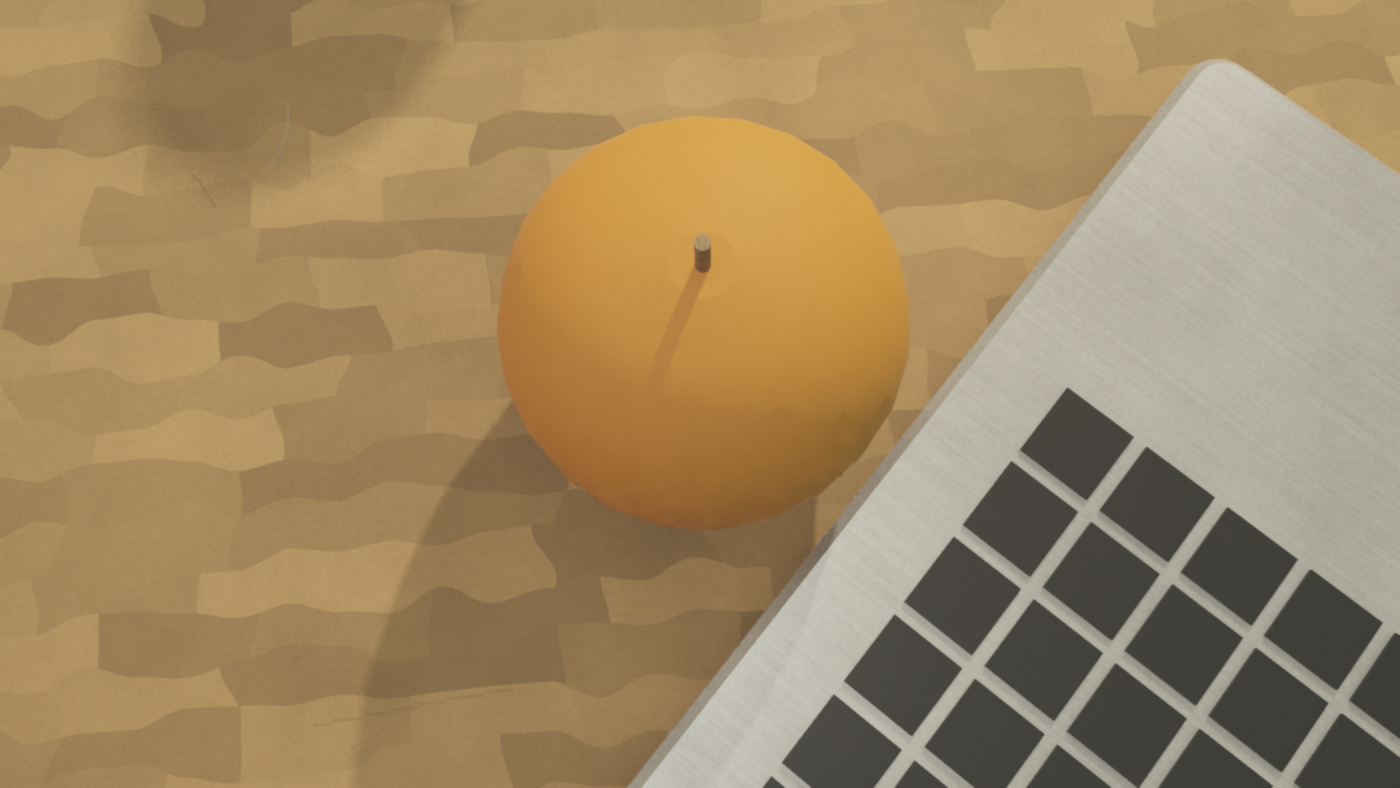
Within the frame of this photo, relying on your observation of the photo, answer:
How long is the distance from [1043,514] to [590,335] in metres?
0.10

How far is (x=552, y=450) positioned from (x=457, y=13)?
12.0 cm

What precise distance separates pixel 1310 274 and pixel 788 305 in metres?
0.12

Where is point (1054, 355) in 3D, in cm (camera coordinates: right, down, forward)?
(7.1, -0.8, 23.1)

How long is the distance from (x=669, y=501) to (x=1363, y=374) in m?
0.14

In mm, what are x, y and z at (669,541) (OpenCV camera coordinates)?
(-6, 30, 236)

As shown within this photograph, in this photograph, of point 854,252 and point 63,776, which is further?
point 63,776

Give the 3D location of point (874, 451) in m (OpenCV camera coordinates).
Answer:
(0.036, 0.012, 0.239)

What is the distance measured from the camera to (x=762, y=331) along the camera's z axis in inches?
6.93

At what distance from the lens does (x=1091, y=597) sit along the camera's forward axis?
0.722 ft

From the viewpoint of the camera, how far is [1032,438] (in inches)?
8.92

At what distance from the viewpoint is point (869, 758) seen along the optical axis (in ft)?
0.70

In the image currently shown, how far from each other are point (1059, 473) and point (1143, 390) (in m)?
0.03

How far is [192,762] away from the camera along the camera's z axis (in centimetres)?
22.7

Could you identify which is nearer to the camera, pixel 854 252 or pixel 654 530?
pixel 854 252

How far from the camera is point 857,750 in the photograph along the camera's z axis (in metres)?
0.21

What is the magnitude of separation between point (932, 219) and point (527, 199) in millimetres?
88

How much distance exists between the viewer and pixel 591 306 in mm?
179

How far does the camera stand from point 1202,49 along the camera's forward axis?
25.8 centimetres

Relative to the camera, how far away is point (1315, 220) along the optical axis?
0.24 meters
